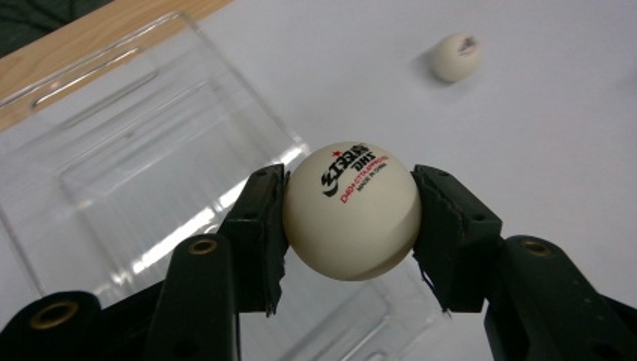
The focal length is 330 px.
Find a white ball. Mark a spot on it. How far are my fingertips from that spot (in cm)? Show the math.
Where the fingertips would meet: at (346, 202), depth ≈ 11.4 cm
White ball: at (457, 56), depth ≈ 27.0 cm
Forward = object depth − fingertip depth = 27.0 − 11.4 = 15.6 cm
Right of the fingertips ≈ 10.6 cm
Down from the fingertips ≈ -11.1 cm
Straight-line distance = √(forward² + right² + down²) = √(15.6² + 10.6² + (-11.1)²) = 21.9 cm
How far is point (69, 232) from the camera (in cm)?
24.8
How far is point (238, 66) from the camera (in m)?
0.297
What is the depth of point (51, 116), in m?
0.277
